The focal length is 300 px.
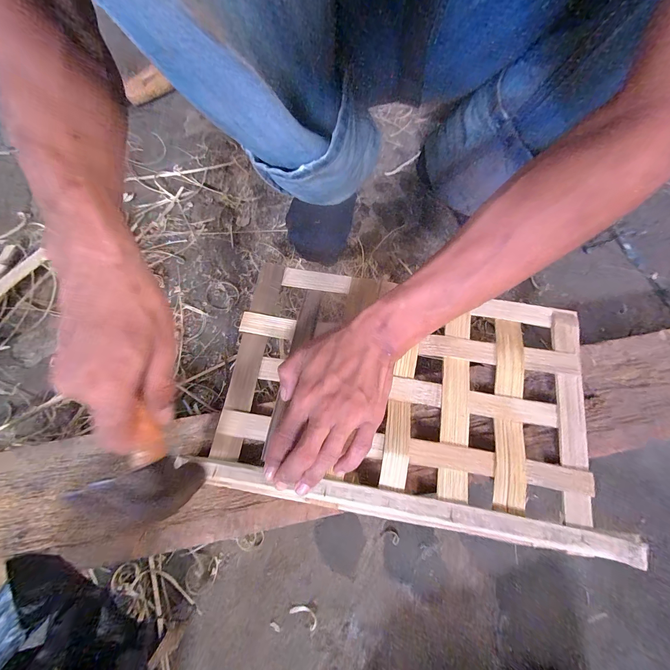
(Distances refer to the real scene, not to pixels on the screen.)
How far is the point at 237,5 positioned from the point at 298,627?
0.471 meters

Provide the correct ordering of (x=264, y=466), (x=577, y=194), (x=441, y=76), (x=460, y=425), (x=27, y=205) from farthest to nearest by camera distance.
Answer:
(x=27, y=205), (x=441, y=76), (x=460, y=425), (x=264, y=466), (x=577, y=194)

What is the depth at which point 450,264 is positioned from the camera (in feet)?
0.779

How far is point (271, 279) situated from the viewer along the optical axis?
0.338m

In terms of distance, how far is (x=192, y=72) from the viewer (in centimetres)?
18.4

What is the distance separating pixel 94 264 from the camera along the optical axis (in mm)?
177

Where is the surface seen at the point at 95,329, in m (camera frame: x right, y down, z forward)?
(-0.141, -0.003, 0.176)

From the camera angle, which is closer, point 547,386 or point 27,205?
point 547,386

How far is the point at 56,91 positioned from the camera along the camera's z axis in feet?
0.618

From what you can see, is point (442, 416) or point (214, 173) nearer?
point (442, 416)

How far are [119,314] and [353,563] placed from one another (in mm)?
305

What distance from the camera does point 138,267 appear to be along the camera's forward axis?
19.1 cm

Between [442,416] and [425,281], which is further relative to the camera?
[442,416]

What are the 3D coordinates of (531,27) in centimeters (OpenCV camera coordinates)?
(17.7, -27.7, 27.1)

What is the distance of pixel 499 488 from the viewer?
0.275 m

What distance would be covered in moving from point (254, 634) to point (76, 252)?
0.351 metres

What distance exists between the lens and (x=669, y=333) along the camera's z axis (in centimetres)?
34.2

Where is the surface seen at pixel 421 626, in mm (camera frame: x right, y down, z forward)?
(82, 274, 282)

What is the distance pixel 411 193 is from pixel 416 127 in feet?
0.480

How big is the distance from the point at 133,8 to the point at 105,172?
9.0 cm

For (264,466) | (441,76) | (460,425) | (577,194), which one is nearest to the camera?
(577,194)

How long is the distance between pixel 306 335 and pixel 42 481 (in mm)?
275

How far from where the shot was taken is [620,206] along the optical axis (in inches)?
7.81
